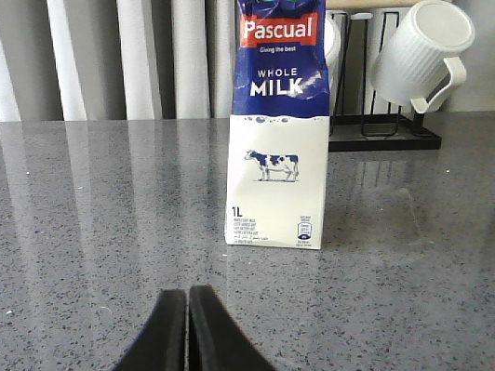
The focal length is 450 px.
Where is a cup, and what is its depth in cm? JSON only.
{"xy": [417, 59], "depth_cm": 49.9}
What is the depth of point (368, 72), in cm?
63.9
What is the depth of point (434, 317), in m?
0.28
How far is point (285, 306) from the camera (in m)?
0.30
